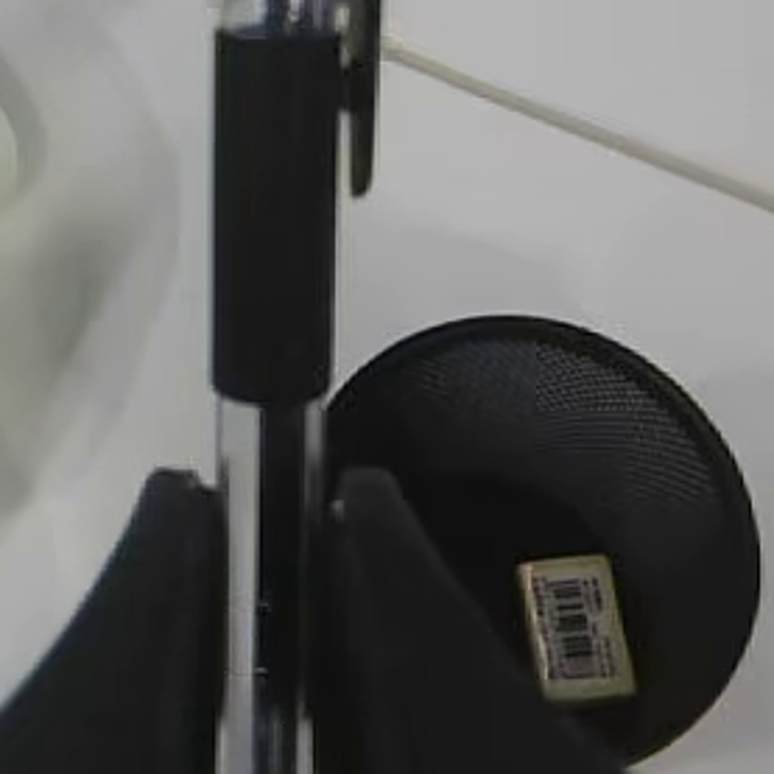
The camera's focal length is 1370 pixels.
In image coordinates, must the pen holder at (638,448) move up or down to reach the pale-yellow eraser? down
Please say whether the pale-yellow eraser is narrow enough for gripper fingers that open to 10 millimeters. nope
